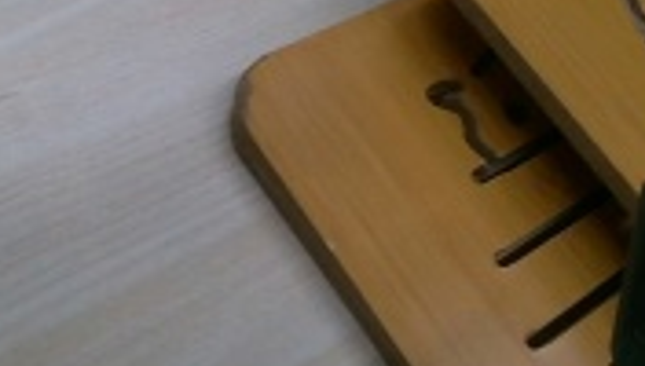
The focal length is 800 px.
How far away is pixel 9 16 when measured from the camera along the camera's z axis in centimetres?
15.6

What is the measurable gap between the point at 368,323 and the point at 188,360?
0.110ft

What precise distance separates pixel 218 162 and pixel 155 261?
2.5cm

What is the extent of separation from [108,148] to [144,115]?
11 mm

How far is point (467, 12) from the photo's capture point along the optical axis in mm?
159

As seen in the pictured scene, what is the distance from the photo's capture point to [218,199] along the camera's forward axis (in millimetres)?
154

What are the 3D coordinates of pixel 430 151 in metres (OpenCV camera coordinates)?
(0.021, -0.006, 0.165)

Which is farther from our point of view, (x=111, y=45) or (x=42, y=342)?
(x=111, y=45)

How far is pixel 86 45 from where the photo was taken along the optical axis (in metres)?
0.159

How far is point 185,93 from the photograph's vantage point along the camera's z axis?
161mm

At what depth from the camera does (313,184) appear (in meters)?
0.152

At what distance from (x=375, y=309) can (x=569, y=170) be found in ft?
0.181

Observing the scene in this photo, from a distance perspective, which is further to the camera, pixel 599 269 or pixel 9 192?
pixel 599 269

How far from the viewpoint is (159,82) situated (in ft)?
0.527

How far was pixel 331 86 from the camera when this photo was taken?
0.164 meters

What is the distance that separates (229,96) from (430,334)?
0.061 metres

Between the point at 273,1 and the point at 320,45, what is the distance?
20mm

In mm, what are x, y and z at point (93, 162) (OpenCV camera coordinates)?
(-44, -4, 148)

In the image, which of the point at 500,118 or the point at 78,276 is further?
the point at 500,118

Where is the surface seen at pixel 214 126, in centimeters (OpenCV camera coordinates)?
(-2.2, -1.2, 16.0)

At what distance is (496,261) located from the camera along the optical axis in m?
0.158
